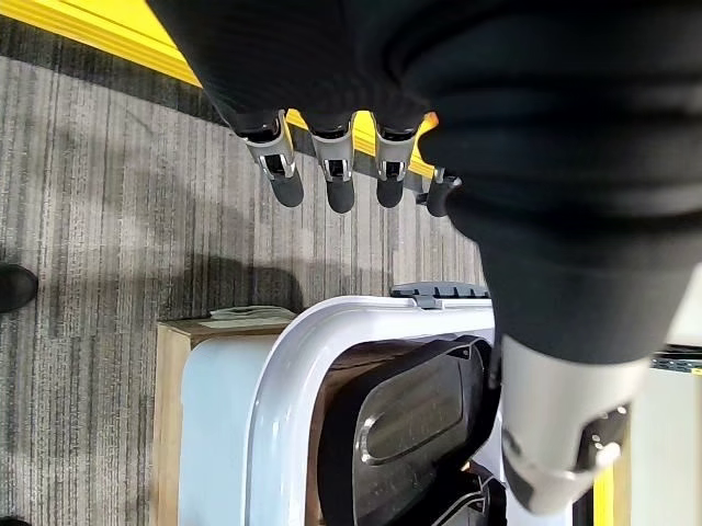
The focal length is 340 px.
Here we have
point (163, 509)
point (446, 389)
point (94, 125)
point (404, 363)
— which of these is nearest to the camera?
point (404, 363)

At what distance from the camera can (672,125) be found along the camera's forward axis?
43 mm

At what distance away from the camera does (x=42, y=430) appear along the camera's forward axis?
45.0 cm

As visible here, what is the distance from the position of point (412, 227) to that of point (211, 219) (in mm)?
556

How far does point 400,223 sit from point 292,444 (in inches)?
32.54

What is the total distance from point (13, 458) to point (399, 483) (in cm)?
49.3

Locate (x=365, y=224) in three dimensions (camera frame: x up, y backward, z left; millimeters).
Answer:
(146, -848, -18)

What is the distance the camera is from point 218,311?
0.584 meters

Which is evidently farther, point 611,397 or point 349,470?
point 349,470

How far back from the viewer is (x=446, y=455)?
1.151 ft

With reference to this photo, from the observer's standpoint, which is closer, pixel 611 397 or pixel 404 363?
pixel 611 397

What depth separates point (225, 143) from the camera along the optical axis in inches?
24.43

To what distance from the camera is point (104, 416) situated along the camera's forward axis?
0.494 meters

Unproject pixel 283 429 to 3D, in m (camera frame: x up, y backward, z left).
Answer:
(-0.067, -0.156, 0.034)

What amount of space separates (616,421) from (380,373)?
194mm

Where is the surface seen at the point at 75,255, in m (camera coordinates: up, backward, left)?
(0.038, -0.480, 0.395)

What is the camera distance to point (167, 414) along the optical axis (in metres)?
0.455

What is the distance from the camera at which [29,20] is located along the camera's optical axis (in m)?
0.367

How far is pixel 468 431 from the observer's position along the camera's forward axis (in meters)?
0.378

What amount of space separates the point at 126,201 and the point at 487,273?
0.601 meters

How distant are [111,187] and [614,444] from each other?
2.069ft

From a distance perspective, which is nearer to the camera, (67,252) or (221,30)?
(221,30)

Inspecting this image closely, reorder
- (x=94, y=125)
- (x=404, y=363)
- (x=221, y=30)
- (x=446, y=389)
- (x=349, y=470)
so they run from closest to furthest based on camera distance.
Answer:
(x=221, y=30) → (x=349, y=470) → (x=404, y=363) → (x=446, y=389) → (x=94, y=125)
